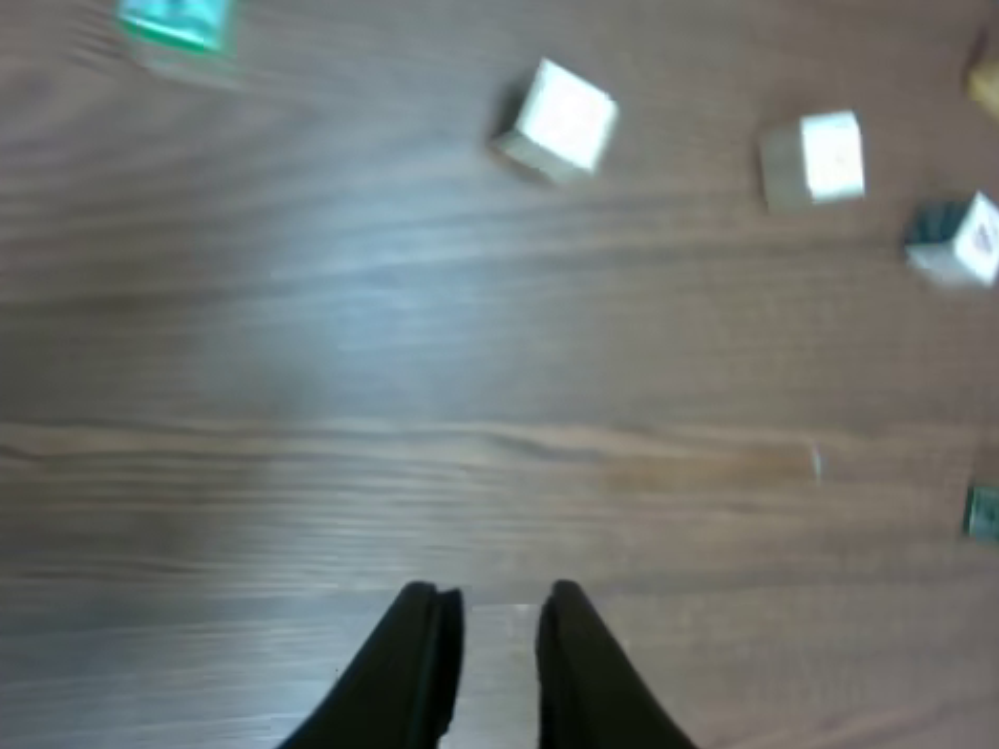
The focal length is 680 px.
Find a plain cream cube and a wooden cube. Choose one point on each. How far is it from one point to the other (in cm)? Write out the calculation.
Plain cream cube: pixel (559, 137), depth ≈ 25.9 cm
Wooden cube: pixel (811, 147), depth ≈ 29.4 cm
Difference in the image plane ≈ 11.4 cm
Depth difference = 29.4 − 25.9 = 3.5 cm
Total distance = √(difference in the image plane² + depth difference²) = √(11.4² + 3.5²) = 11.9 cm
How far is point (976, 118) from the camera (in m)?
0.359
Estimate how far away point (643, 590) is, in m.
0.327
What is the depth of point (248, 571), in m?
0.271
